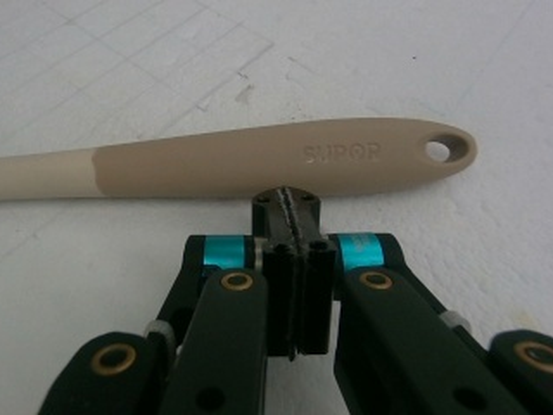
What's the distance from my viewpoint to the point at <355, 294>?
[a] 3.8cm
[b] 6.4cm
[b]
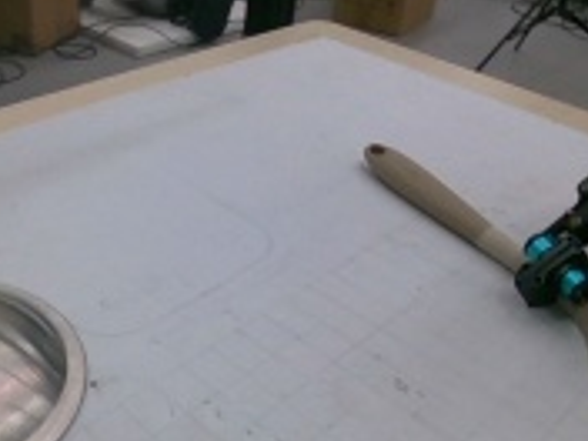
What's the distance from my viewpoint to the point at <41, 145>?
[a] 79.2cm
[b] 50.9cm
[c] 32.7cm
[b]
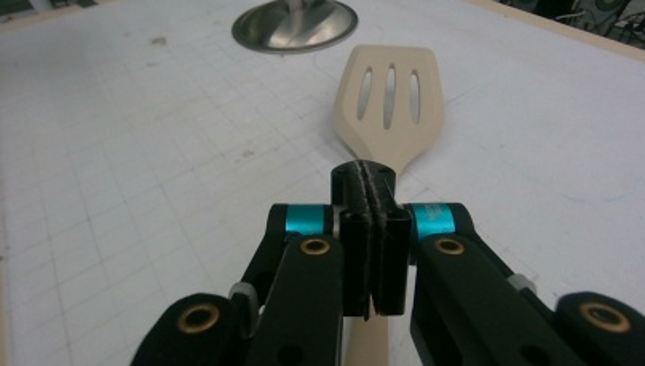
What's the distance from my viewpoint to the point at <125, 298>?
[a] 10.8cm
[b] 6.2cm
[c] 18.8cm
[c]
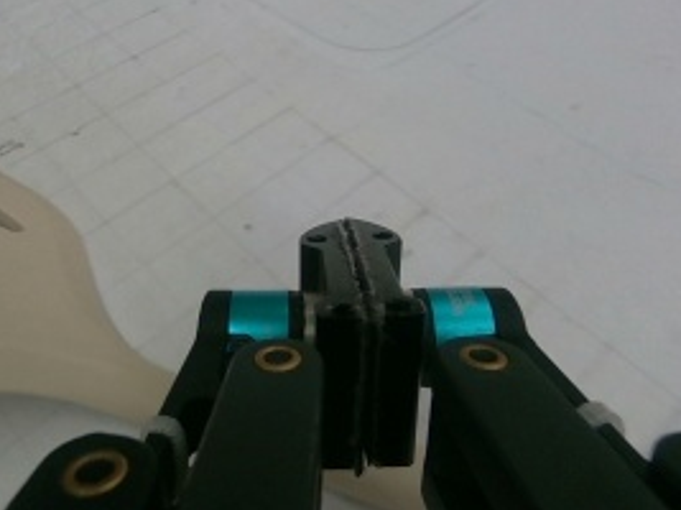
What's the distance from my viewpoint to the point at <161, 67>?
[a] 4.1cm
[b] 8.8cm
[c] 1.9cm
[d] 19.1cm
[d]
